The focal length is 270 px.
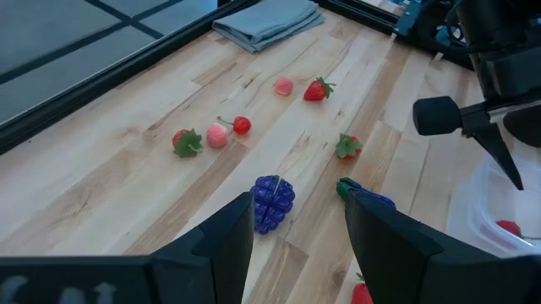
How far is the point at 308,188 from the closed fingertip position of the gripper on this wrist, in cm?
24.4

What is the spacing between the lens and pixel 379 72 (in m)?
0.536

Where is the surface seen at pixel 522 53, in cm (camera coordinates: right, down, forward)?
(22.4, -9.1, 24.4)

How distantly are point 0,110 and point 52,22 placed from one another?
84.4 centimetres

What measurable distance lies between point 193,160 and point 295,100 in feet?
0.633

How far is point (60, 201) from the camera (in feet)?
0.960

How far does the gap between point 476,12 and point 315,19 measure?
392 millimetres

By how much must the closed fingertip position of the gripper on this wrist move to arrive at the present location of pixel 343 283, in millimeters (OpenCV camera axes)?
(64, 116, 177)

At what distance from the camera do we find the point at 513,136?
18.80 inches

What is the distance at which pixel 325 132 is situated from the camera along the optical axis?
1.364ft

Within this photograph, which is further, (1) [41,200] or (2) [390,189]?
(2) [390,189]

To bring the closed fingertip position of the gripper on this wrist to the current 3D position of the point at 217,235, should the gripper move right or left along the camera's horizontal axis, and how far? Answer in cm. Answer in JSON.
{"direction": "left", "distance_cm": 2.4}

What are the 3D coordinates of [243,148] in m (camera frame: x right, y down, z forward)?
(-0.041, -0.009, 0.373)

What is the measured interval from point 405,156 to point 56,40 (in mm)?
2189

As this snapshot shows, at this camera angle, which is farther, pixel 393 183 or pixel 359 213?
pixel 393 183

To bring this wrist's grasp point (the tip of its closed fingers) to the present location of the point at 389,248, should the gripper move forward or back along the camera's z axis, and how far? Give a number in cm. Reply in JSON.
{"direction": "back", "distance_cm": 3.7}

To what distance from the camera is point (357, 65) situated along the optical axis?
539 millimetres

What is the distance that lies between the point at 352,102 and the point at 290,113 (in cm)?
11.9

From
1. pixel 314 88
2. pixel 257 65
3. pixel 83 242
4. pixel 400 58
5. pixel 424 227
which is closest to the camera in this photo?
pixel 424 227

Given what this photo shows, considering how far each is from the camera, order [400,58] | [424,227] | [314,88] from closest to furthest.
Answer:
1. [424,227]
2. [314,88]
3. [400,58]

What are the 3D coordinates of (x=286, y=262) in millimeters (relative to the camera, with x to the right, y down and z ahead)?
(15, 114, 291)

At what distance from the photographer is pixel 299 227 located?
1.041 feet

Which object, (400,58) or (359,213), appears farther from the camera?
(400,58)

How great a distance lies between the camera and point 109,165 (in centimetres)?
32.7

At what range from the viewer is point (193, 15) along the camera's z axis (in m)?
2.141

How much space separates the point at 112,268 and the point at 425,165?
1.463ft

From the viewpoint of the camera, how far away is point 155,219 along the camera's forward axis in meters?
0.297
